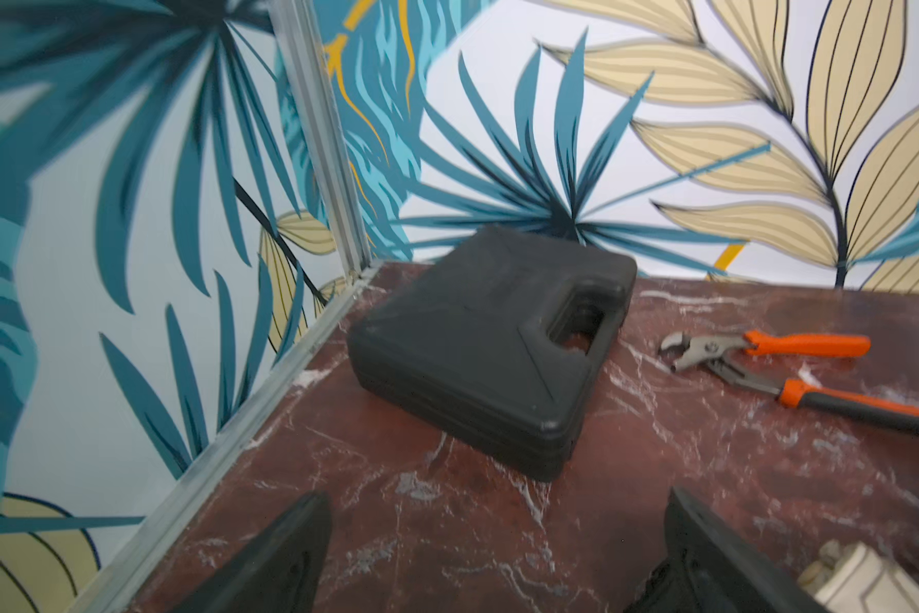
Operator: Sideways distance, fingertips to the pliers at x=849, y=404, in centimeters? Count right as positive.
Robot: 27.8
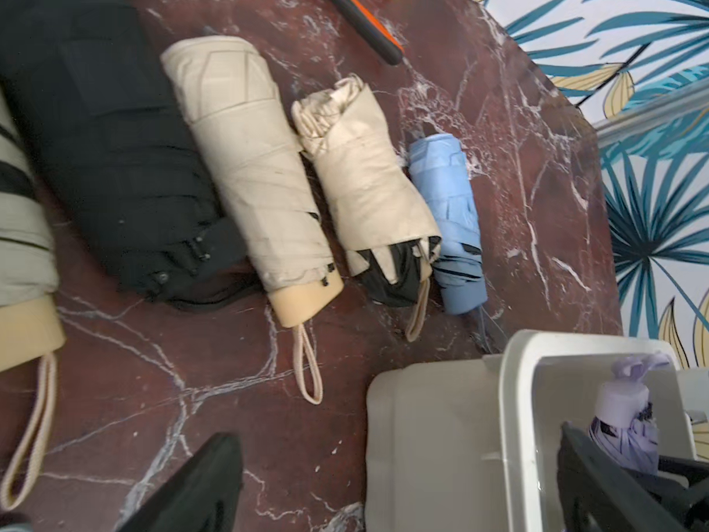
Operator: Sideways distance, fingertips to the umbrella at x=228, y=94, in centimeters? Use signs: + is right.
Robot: -9.3
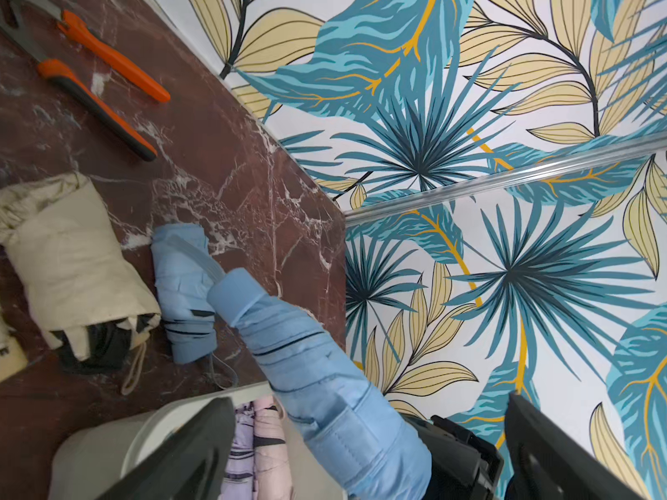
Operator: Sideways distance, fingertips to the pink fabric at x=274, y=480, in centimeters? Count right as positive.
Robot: -12.2
